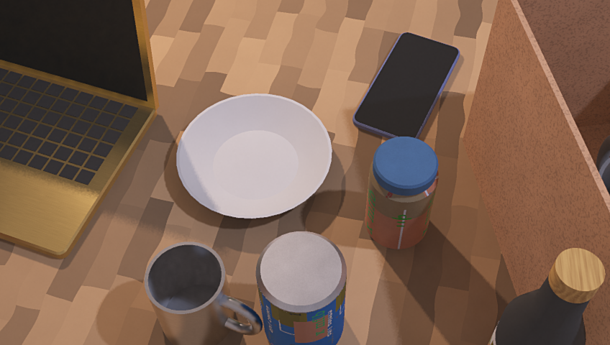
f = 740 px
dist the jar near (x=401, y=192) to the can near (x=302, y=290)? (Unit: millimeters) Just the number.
130

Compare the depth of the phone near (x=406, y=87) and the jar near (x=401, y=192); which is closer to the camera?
jar

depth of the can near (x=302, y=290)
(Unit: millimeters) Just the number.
583

